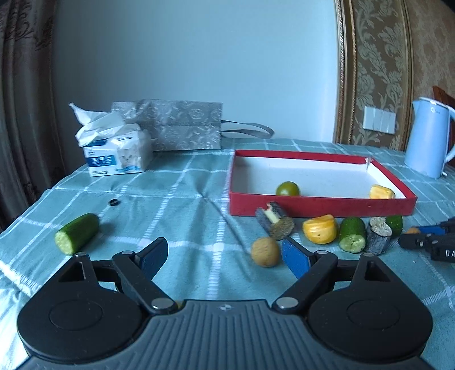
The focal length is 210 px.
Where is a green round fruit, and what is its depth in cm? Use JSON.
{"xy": [289, 189], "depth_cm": 27.8}
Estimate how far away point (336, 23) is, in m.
0.511
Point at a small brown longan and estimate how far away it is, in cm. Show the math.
Pixel: (266, 253)
Endpoints: (265, 237), (265, 267)
Size in pixels = 267 - 237 = 30 px
True size ≈ 2.9 cm
Depth = focal length · true size / size in pixels = 210 · 2.9 / 30 = 20.3 cm
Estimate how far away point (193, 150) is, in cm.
52.5
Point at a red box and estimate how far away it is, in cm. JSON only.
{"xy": [337, 183], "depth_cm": 36.2}
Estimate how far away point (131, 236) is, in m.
0.240
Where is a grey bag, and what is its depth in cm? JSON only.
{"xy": [182, 125], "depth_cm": 50.5}
